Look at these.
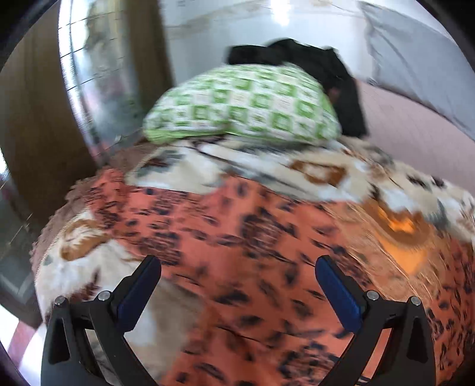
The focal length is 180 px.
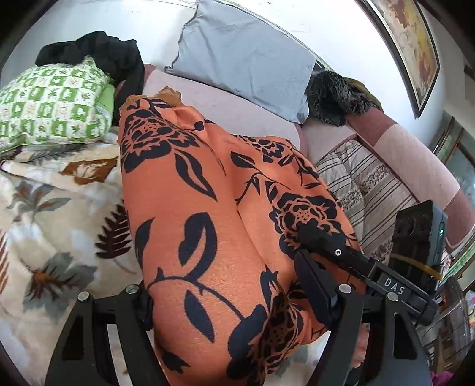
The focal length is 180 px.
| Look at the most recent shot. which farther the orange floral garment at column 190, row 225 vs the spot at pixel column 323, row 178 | the spot at pixel column 323, row 178 |
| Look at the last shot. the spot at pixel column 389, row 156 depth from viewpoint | 554 mm |
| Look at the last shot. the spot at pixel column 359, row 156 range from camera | 662 mm |
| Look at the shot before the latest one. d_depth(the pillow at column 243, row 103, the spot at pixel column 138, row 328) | 229 mm |
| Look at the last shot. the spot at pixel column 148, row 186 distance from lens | 89 mm |
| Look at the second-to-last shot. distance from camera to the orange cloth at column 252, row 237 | 181 mm |
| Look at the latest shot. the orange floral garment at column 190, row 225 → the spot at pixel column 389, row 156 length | 853 mm |
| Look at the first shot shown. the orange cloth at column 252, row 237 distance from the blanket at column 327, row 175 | 194 mm |
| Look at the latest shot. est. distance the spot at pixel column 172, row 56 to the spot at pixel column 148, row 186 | 737 mm |
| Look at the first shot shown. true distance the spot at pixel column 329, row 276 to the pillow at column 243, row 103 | 377 mm |
